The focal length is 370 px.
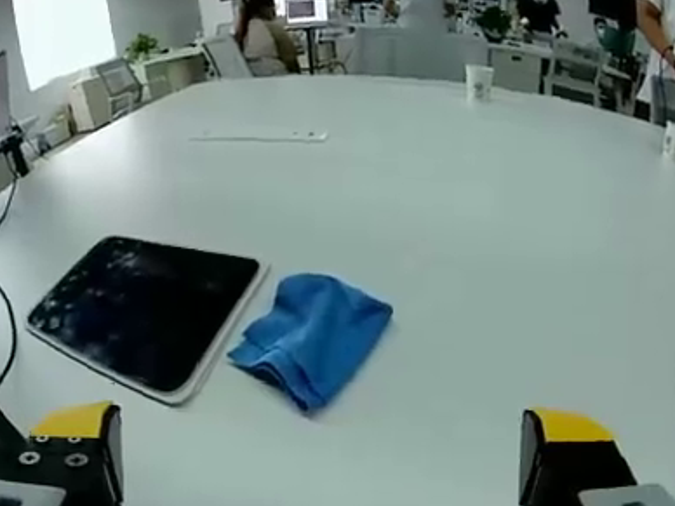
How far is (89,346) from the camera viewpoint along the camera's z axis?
0.254m

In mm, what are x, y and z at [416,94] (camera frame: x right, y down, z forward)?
(211, -405, 866)

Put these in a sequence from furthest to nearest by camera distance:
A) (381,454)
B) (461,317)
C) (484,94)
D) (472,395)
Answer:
(484,94) > (461,317) > (472,395) > (381,454)

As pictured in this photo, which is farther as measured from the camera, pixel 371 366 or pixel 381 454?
pixel 371 366

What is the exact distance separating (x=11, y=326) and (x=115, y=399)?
0.634 feet

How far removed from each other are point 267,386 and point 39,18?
5445 mm

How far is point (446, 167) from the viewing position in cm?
50.5

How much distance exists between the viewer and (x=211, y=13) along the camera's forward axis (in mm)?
4691

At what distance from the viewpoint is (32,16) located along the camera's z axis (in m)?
2.641

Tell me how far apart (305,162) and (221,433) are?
16.42 inches

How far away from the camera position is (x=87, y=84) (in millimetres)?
3192

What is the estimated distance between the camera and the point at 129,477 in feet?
0.572

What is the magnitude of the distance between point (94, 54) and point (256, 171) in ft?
17.240

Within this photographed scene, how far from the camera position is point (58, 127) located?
11.257ft

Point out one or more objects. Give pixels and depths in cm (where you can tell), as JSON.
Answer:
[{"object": "blue cloth", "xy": [312, 338], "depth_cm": 24.5}, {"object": "mirror", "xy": [147, 312]}, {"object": "thin strip", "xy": [261, 139], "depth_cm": 63.0}]

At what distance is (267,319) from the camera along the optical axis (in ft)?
0.901

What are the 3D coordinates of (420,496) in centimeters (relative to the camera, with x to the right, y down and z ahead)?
(5.1, 13.9, 17.3)

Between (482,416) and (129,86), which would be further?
(129,86)
